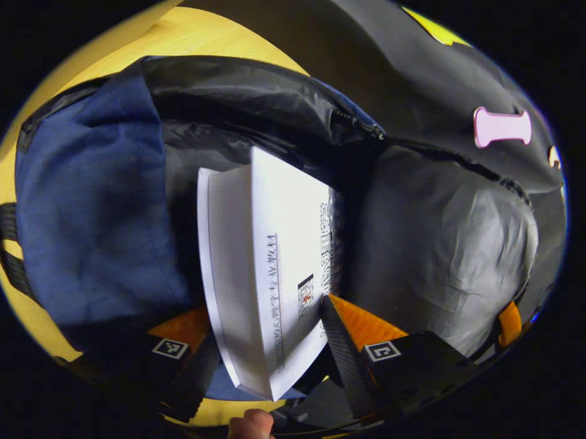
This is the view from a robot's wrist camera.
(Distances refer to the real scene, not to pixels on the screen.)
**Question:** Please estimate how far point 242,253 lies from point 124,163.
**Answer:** 3.3 inches

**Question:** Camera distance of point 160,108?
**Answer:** 3.0 inches

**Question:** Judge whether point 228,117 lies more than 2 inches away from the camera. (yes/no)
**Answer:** yes

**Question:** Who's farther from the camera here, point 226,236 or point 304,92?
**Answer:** point 304,92

